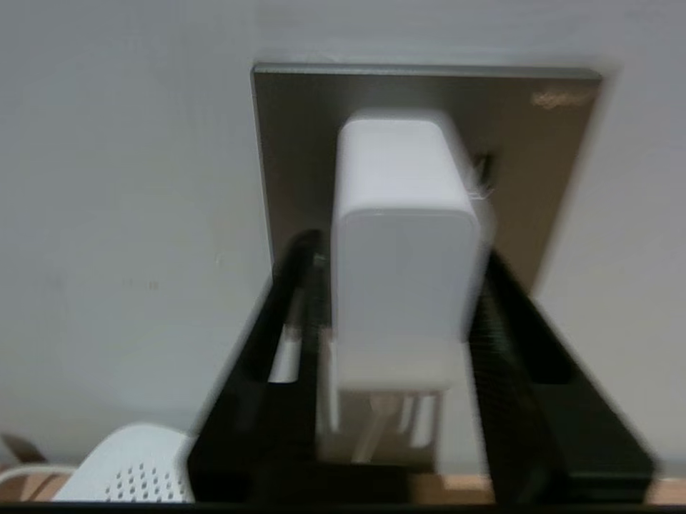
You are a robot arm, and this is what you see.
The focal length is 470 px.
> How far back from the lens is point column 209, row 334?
17.9cm
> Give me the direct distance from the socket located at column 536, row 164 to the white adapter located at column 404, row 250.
5.9cm
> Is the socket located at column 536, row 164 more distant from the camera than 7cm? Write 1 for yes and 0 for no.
1
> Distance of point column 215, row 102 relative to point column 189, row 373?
11.6cm
